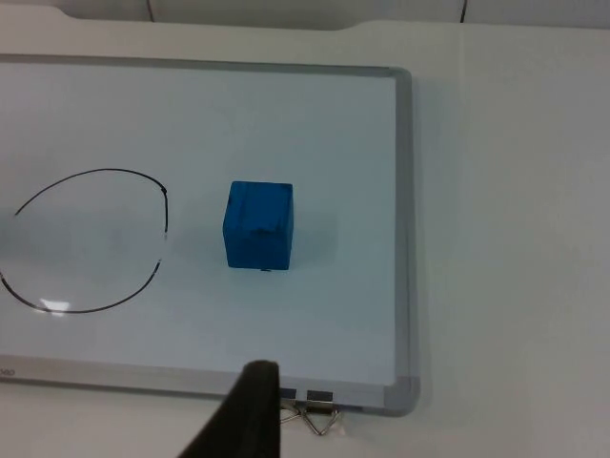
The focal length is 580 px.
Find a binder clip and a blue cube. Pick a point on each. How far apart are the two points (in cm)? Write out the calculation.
Binder clip: pixel (319, 420), depth ≈ 38.8 cm
Blue cube: pixel (258, 226), depth ≈ 42.3 cm
Difference in the image plane ≈ 13.7 cm
Depth difference = 42.3 - 38.8 = 3.5 cm
Distance = √(difference in the image plane² + depth difference²) = √(13.7² + 3.5²) = 14.1 cm
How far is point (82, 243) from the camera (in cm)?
48.5
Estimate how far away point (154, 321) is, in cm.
43.5
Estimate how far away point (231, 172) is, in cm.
53.4
